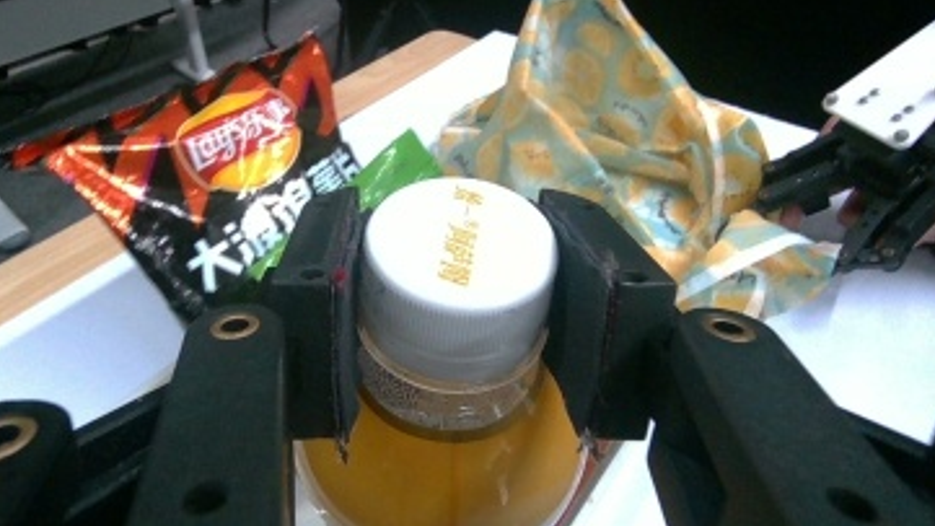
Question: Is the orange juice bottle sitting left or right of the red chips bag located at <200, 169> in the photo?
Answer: Right

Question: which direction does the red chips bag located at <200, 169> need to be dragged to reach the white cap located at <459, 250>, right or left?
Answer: Right

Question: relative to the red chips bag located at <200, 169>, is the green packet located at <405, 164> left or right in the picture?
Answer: Right

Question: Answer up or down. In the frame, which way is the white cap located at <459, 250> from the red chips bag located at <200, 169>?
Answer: Down

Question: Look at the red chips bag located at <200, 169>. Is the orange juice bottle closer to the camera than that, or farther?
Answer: Closer

